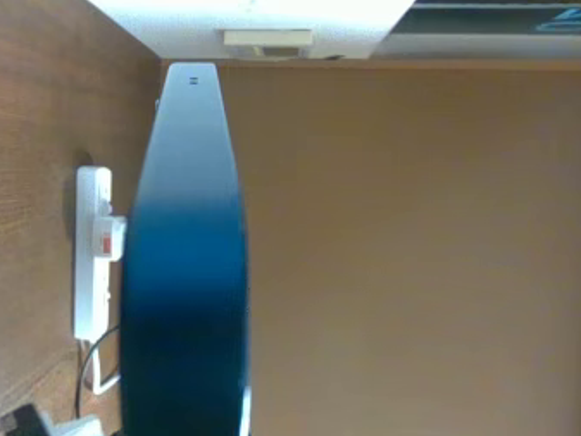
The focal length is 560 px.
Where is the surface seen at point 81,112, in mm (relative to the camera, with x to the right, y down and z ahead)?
(-241, -122, 623)

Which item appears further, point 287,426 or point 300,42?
point 287,426

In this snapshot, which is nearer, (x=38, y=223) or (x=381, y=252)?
(x=38, y=223)

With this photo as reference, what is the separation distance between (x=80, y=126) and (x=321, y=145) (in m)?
0.474

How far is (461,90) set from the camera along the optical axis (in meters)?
0.985

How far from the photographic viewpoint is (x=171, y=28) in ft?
2.483

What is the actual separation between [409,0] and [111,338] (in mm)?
573

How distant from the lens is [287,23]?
731 mm

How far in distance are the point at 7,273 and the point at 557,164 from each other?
867 mm

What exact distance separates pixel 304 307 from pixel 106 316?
425mm

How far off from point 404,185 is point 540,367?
383mm

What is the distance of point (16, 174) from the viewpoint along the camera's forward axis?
47.0 cm

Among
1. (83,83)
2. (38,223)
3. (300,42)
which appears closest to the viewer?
(38,223)

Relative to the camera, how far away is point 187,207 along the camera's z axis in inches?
2.43

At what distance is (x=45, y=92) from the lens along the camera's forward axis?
0.525 meters

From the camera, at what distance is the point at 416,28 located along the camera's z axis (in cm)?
82.3

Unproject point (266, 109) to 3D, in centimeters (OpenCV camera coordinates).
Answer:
(-4.5, -18.9, 99.5)

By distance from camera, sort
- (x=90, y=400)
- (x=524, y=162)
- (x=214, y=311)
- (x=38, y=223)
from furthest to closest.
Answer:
1. (x=524, y=162)
2. (x=90, y=400)
3. (x=38, y=223)
4. (x=214, y=311)

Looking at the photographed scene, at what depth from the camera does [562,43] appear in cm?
90.8

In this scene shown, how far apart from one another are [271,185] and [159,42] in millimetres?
308

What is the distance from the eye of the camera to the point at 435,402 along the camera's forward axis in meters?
1.015

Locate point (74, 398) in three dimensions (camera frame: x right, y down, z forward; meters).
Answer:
(-0.260, 0.220, 0.639)

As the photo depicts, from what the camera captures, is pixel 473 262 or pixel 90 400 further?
pixel 473 262
